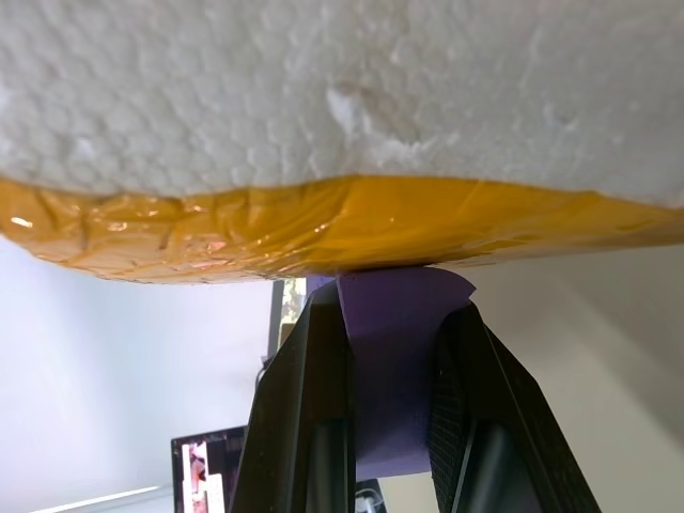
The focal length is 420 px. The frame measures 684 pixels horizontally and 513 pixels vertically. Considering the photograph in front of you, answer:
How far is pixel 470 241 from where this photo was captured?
62 mm

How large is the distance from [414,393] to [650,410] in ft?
0.22

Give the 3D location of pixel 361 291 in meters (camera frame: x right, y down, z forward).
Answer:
(0.003, 0.006, 0.071)

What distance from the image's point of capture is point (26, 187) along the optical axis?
4.7 cm

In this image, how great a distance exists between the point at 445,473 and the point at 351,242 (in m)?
0.04

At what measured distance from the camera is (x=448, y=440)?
0.226 feet

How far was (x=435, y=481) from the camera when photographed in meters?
0.08

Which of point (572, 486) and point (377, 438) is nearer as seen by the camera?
point (572, 486)

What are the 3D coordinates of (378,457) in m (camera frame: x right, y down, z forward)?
(0.007, 0.037, 0.078)

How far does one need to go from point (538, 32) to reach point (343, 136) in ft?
0.07

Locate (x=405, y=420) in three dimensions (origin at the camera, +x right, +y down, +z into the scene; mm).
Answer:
(12, 30, 76)

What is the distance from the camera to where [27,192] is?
4.8cm

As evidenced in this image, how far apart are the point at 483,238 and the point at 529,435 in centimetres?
2.9

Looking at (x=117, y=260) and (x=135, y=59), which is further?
(x=117, y=260)

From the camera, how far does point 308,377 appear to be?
0.06 meters

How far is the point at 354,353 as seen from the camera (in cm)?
6.9

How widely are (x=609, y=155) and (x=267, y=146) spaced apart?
4.0 cm

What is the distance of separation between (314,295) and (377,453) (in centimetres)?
3.2

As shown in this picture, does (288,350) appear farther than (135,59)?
Yes

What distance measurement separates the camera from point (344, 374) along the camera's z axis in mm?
64

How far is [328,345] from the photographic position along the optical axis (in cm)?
6.8
